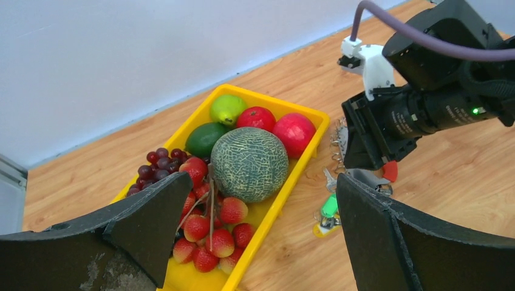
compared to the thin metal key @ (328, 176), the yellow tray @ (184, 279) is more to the left in this shot.
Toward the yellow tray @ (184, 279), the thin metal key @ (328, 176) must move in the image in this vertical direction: down.
